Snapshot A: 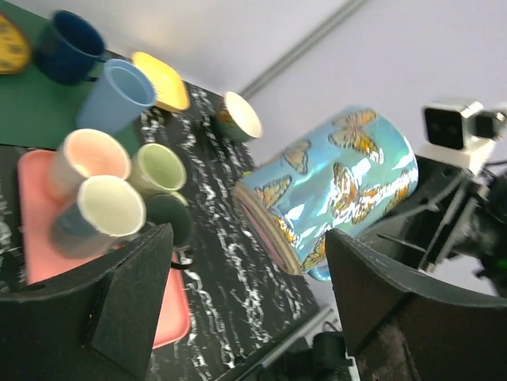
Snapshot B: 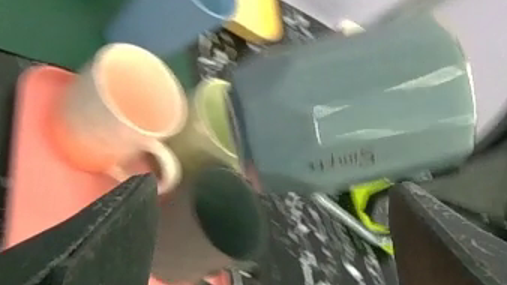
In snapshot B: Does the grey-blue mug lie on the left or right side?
Right.
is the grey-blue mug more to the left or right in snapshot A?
Left.
